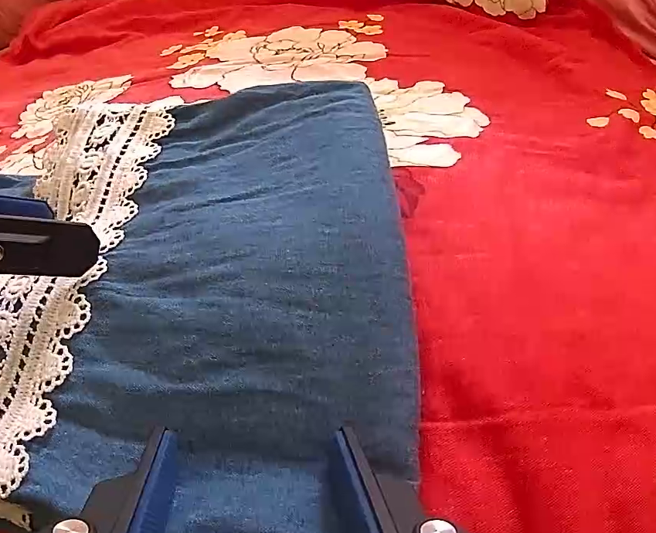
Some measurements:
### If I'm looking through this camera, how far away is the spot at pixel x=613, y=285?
15.9 centimetres.

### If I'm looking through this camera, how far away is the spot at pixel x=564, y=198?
20.6 centimetres.

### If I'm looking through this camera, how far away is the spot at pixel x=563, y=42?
37.7 centimetres.

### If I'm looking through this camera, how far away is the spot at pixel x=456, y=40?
38.7 centimetres.

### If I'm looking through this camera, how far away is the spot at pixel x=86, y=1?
53.5 centimetres.

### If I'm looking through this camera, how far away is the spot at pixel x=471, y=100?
29.4 centimetres.

